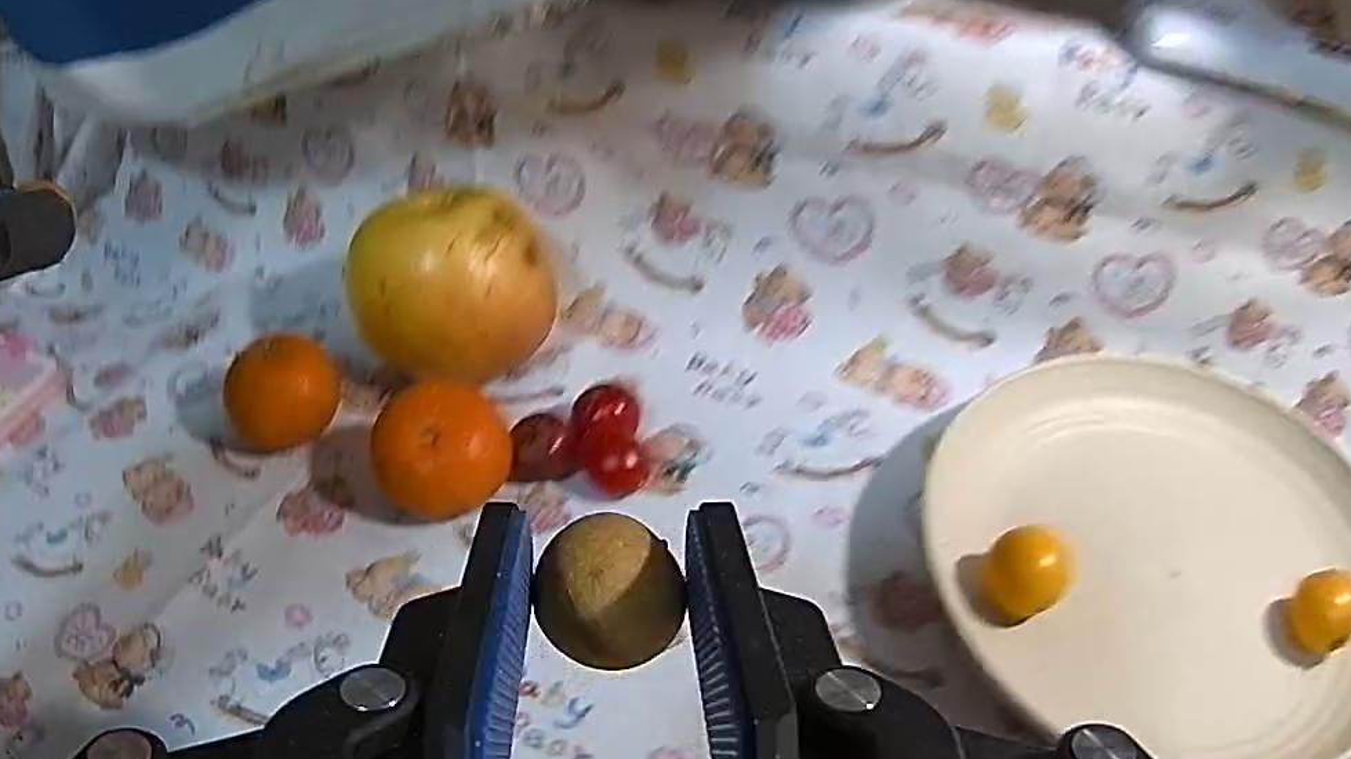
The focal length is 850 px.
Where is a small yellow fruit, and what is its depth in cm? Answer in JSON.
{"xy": [1024, 576], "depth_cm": 22.3}
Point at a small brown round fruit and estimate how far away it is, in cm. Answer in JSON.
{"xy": [610, 583], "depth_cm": 11.6}
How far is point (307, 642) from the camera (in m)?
0.251
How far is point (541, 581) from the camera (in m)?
0.120
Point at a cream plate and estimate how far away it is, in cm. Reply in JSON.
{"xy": [1194, 496], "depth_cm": 25.8}
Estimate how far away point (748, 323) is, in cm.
37.3
